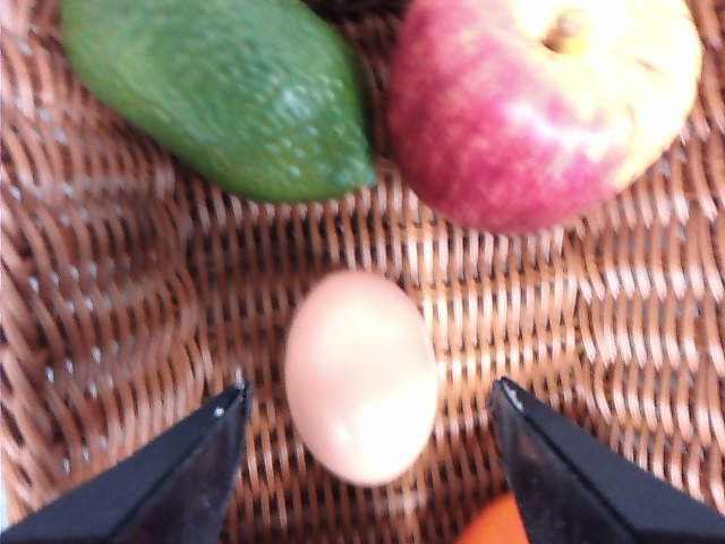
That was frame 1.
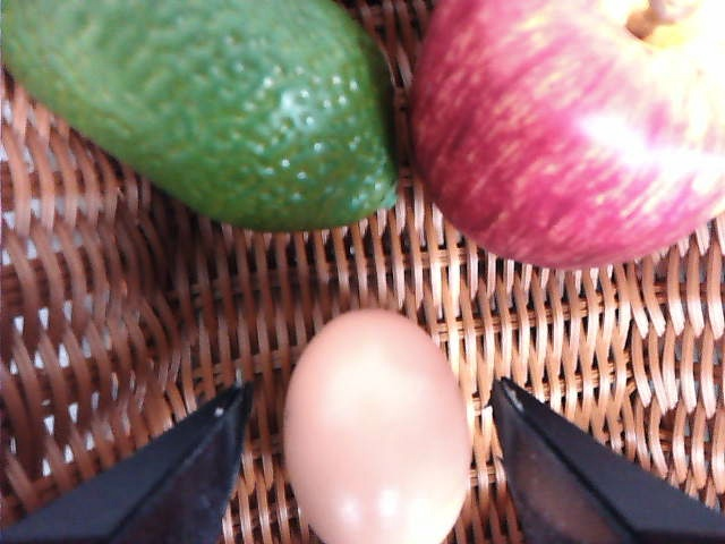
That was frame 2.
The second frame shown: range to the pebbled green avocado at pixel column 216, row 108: 8.4 cm
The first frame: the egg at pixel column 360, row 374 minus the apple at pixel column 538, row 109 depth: 3.1 cm
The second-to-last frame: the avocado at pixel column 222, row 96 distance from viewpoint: 11.2 cm
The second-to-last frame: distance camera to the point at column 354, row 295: 13.6 cm
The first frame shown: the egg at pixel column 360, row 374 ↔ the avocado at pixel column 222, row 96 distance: 7.3 cm
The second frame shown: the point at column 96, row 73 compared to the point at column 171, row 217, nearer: The point at column 96, row 73
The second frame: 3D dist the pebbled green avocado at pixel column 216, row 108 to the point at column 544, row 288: 10.2 cm
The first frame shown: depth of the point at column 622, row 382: 16.9 cm
